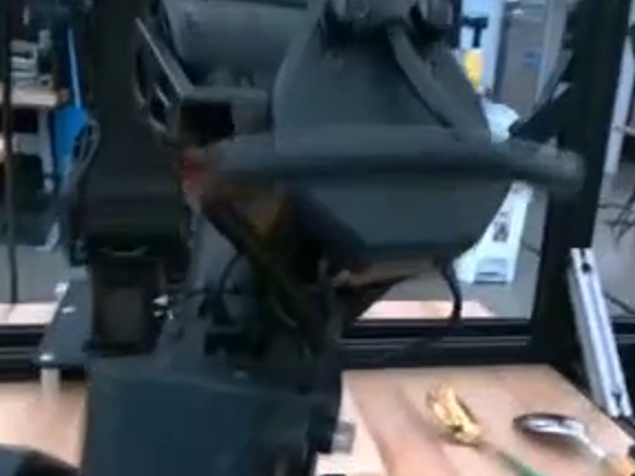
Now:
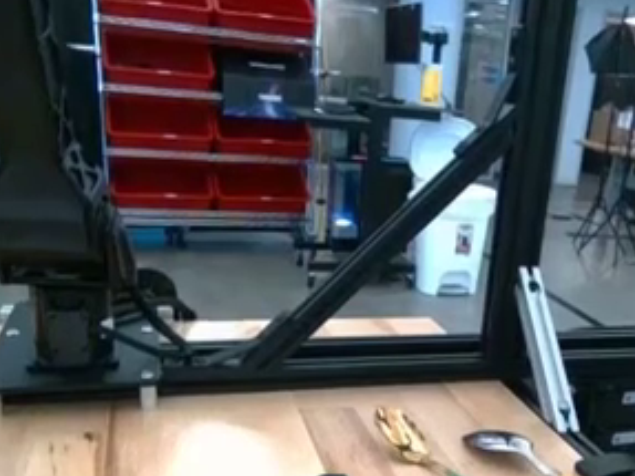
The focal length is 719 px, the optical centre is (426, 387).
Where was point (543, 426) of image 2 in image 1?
[594, 409]
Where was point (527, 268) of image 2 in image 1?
[580, 250]
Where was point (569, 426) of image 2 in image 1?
[622, 410]
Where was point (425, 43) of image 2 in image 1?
[466, 27]
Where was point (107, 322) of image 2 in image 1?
[161, 300]
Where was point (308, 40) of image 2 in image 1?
hidden
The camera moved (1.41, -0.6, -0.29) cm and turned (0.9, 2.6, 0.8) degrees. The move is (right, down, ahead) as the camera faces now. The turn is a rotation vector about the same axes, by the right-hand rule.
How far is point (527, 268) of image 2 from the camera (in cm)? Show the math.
Same point in image 1: (580, 250)
Lens distortion: small
With the camera's turn undone = (580, 250) rotated by (-0.9, -2.6, -0.8) degrees = (544, 261)
Parallax in x = 544 - 527 = 17 px
Pixels from centre = 544 - 426 = 118 px
Depth = (focal length · move right - pixels from centre · move ahead) / parallax = (719 · 1.41 - 118 · (-0.29)) / 17 = (1013.79 - (-34.22)) / 17 = 1048.01 / 17 = 61.6 cm
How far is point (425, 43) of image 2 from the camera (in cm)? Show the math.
Same point in image 1: (466, 27)
Lens distortion: small
With the camera's turn undone = (466, 27) rotated by (-0.9, -2.6, -0.8) degrees = (428, 41)
Parallax in x = 428 - 425 = 3 px, too small to triangulate
Depth by eye ≈ 355.2 cm
